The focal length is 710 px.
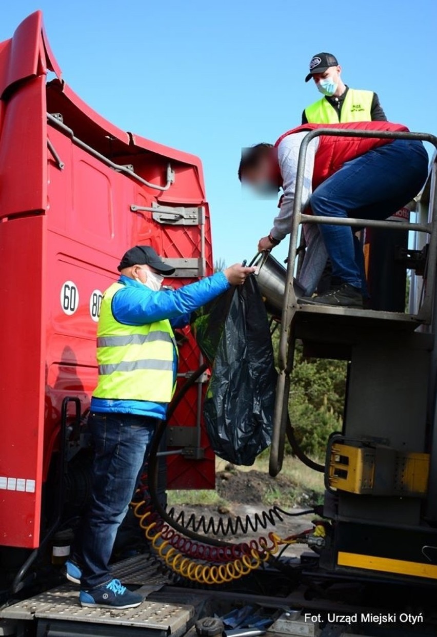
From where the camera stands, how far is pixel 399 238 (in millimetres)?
4582

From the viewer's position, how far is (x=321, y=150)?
4043 mm

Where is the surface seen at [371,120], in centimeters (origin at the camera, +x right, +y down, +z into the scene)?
(93, -121, 432)

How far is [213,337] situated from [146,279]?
54 centimetres

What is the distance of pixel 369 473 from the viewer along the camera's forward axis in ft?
11.4

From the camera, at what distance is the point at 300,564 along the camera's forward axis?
5012mm

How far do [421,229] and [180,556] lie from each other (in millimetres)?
2512

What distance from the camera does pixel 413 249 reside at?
4.58m

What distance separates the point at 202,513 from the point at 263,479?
207 cm

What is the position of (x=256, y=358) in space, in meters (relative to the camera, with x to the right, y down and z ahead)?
(0.21, 0.23, 4.00)

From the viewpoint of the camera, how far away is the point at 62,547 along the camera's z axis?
13.6 ft

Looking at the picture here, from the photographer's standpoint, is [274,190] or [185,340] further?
[185,340]

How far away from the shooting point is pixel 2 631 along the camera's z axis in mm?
3617

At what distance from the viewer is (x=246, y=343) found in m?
4.02

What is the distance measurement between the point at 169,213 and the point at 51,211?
152cm

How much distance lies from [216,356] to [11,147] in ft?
5.31

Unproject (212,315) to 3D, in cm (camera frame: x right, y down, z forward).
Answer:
(-4, -2, 434)

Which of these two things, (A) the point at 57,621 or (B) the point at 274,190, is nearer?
(A) the point at 57,621

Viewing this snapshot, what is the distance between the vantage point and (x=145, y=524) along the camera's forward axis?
487 cm

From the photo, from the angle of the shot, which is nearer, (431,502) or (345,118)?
(431,502)

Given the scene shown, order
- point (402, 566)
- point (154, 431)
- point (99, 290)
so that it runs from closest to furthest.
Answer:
point (402, 566) < point (154, 431) < point (99, 290)

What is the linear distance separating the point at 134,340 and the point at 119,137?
1930mm

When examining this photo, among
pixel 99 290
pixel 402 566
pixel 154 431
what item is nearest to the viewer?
pixel 402 566
